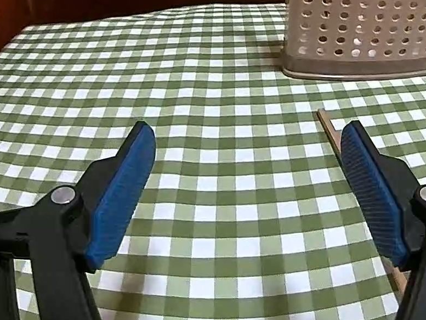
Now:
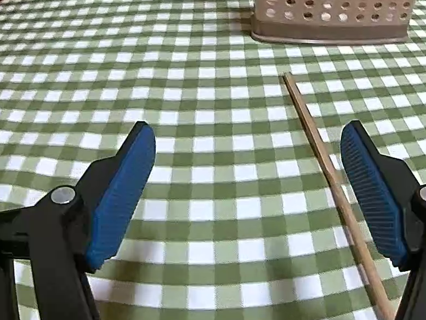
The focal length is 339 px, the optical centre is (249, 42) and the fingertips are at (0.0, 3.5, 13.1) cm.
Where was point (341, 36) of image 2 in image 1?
[369, 71]
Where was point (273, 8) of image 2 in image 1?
[305, 45]
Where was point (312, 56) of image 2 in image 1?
[343, 92]
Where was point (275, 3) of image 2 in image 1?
[307, 40]
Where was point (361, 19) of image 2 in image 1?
[389, 54]
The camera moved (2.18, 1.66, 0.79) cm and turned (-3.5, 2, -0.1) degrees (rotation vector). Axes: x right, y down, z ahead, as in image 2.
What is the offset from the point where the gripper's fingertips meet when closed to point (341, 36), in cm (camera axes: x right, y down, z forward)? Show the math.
In image 1: (369, 71)
Lens distortion: too large to triangulate
Estimated depth ≈ 35.9 cm
Right of the camera ≈ 10.0 cm
Down from the camera ≈ -0.7 cm
From the fingertips = (right, down, depth) − fingertips = (10.0, -0.7, 35.9) − (0.0, 3.5, 13.1) = (10.0, -4.2, 22.8) cm
Between the fingers? no
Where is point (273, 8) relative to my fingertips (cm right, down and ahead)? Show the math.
In image 1: (305, 45)
Lens distortion: small
With the camera's turn undone = (305, 45) rotated by (3.5, -2, 0.1) degrees = (293, 24)
Parallax in x = 293 − 273 = 20 px
Pixels from centre = 293 − 249 = 44 px
Depth = (focal length × move right − pixels from centre × move ahead) ÷ parallax = (339 × 2.18 − 44 × 0.79) ÷ 20 = (739.02 − 34.76) ÷ 20 = 704.26 ÷ 20 = 35.2 cm
Right of the camera = (x − centre x) × depth ÷ focal length = (273 − 249) × 35.2 ÷ 339 = 2.5 cm
Down from the camera = (y − centre y) × depth ÷ focal length = (8 − 42) × 35.2 ÷ 339 = -3.5 cm
From the fingertips = (right, down, depth) − fingertips = (2.5, -3.5, 35.2) − (0.0, 3.5, 13.1) = (2.5, -7.0, 22.1) cm
Between the fingers? no
